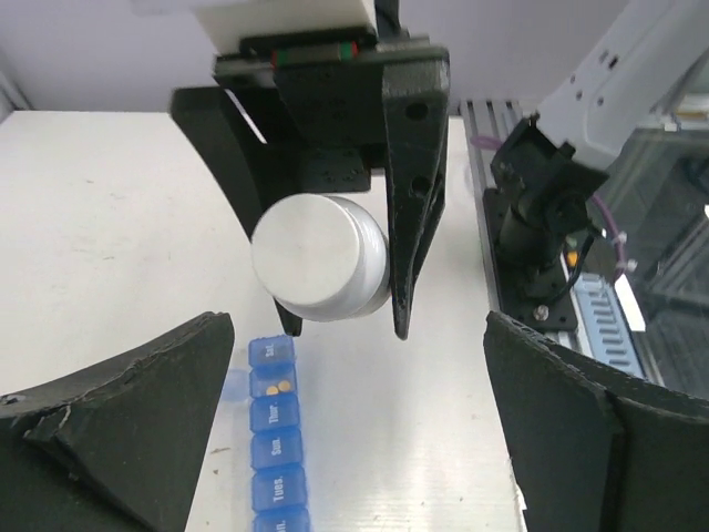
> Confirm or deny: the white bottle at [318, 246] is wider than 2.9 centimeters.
Yes
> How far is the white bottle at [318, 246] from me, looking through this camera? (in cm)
15.0 centimeters
